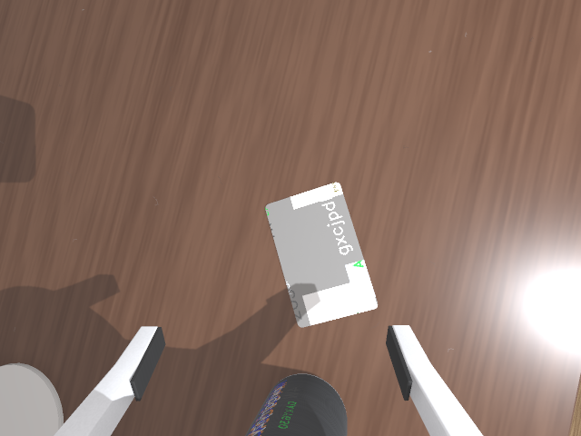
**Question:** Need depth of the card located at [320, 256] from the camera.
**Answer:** 0.218 metres

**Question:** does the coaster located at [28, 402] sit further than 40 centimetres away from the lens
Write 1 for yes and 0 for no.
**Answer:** 0

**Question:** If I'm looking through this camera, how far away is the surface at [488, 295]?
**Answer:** 0.198 metres

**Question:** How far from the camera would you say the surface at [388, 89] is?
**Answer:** 0.220 metres

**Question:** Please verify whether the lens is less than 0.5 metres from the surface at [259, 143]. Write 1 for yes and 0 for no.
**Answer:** 1

